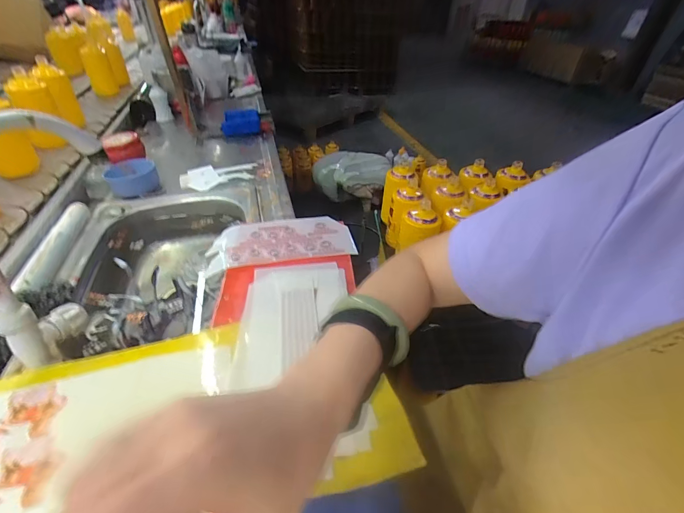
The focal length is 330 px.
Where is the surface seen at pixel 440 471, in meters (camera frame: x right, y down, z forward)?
(0.123, 0.268, 0.416)

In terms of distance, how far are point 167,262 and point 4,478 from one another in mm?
411

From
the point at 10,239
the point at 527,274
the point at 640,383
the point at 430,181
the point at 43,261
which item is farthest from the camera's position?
the point at 430,181

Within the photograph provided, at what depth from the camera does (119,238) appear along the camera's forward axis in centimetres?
70.9

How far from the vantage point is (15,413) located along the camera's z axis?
0.383 meters

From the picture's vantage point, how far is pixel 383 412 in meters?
0.371

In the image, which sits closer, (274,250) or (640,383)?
(640,383)

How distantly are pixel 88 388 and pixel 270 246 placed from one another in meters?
0.333

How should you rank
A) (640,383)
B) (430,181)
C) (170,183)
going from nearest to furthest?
(640,383) → (430,181) → (170,183)

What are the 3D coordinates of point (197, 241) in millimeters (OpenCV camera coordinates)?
(-336, -34, 777)

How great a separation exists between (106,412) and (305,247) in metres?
0.372

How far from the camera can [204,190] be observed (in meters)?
0.826

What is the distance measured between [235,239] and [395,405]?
1.423ft

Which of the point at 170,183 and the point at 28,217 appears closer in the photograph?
the point at 28,217

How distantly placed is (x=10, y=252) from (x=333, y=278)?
58.9cm

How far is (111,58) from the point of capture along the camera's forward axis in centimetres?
139.1

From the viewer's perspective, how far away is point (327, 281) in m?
0.545

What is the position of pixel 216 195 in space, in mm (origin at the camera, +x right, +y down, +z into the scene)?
(-297, -143, 790)

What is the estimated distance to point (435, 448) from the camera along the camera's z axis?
1.459ft

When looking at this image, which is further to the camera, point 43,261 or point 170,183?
point 170,183

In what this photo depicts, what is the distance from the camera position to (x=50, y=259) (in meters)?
0.560

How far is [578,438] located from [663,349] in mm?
68

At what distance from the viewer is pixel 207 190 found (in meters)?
0.826
